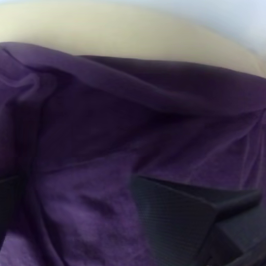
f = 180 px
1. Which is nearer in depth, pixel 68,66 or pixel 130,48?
pixel 68,66
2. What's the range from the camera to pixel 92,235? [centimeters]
roughly 10.7 centimetres
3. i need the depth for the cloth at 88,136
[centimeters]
roughly 11.9 centimetres
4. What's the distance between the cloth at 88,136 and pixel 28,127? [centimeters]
roughly 4.2 centimetres
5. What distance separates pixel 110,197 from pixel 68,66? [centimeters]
roughly 9.8 centimetres
